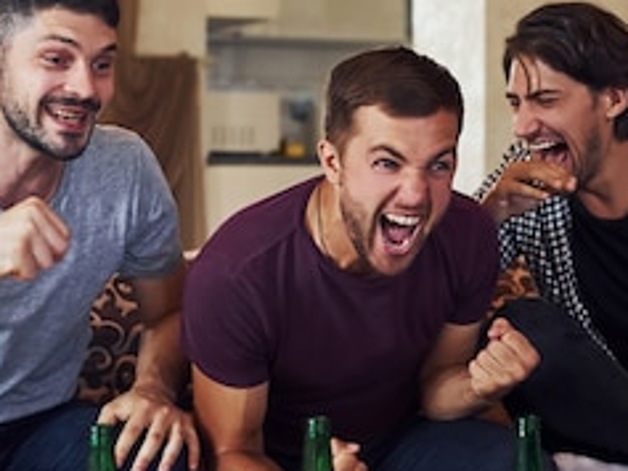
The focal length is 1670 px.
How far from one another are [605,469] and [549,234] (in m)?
0.53

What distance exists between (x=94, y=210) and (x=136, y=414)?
39 cm

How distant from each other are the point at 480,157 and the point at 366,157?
3.45 m

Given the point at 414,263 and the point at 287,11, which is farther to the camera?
the point at 287,11

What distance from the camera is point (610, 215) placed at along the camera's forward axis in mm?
2726

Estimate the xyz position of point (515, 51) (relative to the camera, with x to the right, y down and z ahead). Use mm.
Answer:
(341, -312, 2806)

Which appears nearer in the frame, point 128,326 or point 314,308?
point 314,308

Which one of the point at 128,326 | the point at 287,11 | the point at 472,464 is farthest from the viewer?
the point at 287,11

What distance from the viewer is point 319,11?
826cm

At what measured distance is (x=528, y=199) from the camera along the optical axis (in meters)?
2.66

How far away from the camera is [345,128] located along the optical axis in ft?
7.19

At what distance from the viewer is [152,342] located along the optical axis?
2.53 meters

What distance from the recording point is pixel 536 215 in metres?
2.77

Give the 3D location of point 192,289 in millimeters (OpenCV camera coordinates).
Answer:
(-161, 72, 2228)

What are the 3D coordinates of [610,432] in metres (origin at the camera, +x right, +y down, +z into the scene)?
(0.43, 0.29, 2.39)

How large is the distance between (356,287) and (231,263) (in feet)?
0.57

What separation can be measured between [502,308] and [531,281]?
19cm

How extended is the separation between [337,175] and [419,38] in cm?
370

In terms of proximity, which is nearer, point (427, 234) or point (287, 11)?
point (427, 234)

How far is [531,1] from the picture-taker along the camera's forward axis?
5.56 m

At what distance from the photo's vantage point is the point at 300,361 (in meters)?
2.25

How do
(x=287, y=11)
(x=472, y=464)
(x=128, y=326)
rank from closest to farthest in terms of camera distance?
(x=472, y=464), (x=128, y=326), (x=287, y=11)

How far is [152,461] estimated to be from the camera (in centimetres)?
224
